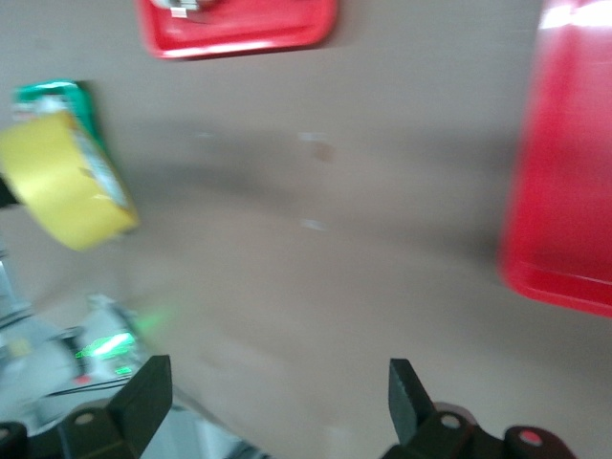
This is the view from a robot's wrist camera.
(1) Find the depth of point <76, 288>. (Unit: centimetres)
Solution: 112.6 centimetres.
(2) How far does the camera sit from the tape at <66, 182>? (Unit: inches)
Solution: 11.2 inches.
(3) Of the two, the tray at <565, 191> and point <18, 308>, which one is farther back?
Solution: Point <18, 308>.
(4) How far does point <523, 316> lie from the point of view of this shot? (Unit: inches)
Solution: 17.3 inches.
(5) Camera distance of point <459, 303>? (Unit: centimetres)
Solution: 47.8 centimetres.
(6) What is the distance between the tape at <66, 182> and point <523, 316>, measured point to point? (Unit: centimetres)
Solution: 49.2 centimetres.
